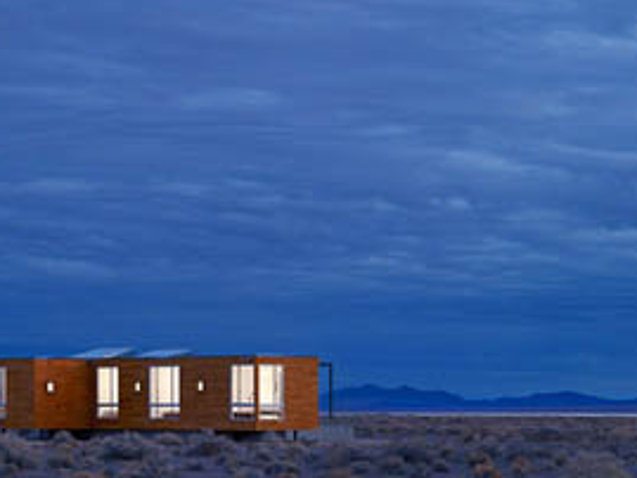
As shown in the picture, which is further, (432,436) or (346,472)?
(432,436)

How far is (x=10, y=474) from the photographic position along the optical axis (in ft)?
96.7

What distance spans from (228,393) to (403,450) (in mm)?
10507

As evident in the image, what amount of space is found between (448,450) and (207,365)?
9.42 m

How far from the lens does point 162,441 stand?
40470 millimetres

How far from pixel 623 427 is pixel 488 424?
9270 millimetres

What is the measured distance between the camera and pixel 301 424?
4459 cm

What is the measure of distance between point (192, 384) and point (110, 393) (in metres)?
3.78

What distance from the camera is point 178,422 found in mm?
44515

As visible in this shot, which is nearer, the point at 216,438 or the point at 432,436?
the point at 216,438

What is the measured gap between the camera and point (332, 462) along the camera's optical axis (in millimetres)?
32875

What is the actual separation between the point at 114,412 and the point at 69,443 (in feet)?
22.5

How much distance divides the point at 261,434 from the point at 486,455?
10205mm

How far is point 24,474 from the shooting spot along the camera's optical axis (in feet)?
98.5

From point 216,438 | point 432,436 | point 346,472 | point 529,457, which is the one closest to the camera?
point 346,472

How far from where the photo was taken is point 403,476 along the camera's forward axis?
96.6ft

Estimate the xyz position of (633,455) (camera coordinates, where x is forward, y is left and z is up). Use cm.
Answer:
(3693, -794, -549)

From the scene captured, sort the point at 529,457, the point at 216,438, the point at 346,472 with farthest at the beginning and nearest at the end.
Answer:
the point at 216,438
the point at 529,457
the point at 346,472

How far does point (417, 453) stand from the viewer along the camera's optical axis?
33698mm

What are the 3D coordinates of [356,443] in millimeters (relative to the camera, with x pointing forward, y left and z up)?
(42920, -1112, -5915)

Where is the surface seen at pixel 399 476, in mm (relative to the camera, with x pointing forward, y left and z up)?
(29514, -1611, -4735)

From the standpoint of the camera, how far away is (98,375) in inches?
1857

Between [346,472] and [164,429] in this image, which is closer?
[346,472]
